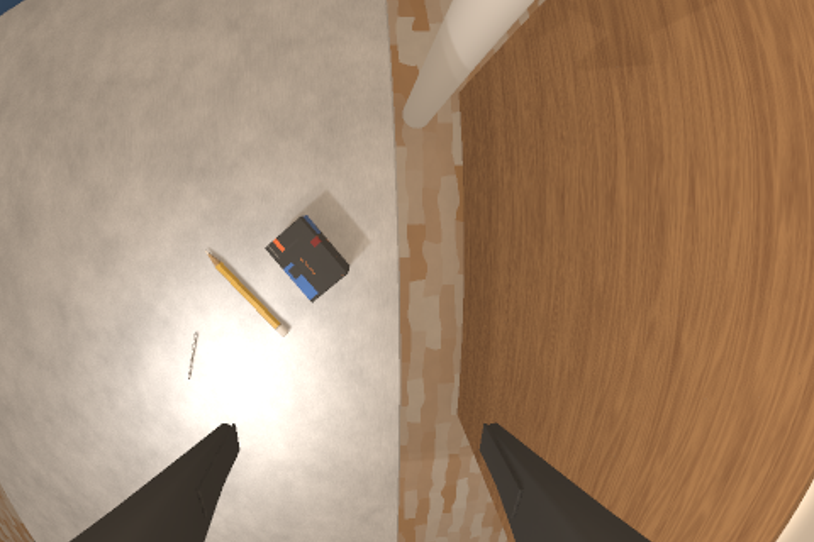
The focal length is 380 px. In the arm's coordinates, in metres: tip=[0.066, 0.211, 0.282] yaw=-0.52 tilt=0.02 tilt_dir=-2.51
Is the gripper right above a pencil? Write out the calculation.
Pencil: pixel (248, 295)
Spot straight below the gripper: (362, 267)
Error right in the picture ≈ -0.107 m
Error up in the picture ≈ -0.024 m
Picture right, in the arm's axes = (cos(yaw), sin(yaw)) = (cos(-0.52), sin(-0.52)) = (0.868, -0.497)
Picture up, in the arm's axes = (-sin(yaw), cos(yaw)) = (0.497, 0.868)
Move = error right × picture right + error up × picture up = -0.107 × (0.868, -0.497) + (-0.024) × (0.497, 0.868) = (-0.105, 0.032) m
Goal = tip + move = (0.066, 0.211) + (-0.105, 0.032) = (-0.039, 0.243) m
Distance to move = √((-0.105)² + 0.032²) = 0.110 m
Lined up (within 0.02 m)? 0.110 ≥ 0.02, so no
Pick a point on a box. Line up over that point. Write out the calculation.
Box: pixel (307, 258)
Spot straight below the gripper: (362, 267)
Error right in the picture ≈ -0.044 m
Error up in the picture ≈ 0.015 m
Picture right, in the arm's axes = (cos(yaw), sin(yaw)) = (cos(-0.52), sin(-0.52)) = (0.868, -0.497)
Picture up, in the arm's axes = (-sin(yaw), cos(yaw)) = (0.497, 0.868)
Move = error right × picture right + error up × picture up = -0.044 × (0.868, -0.497) + 0.015 × (0.497, 0.868) = (-0.031, 0.035) m
Goal = tip + move = (0.066, 0.211) + (-0.031, 0.035) = (0.035, 0.246) m
Distance to move = √((-0.031)² + 0.035²) = 0.047 m
Lined up to begin with (within 0.02 m)? 0.047 ≥ 0.02, so no
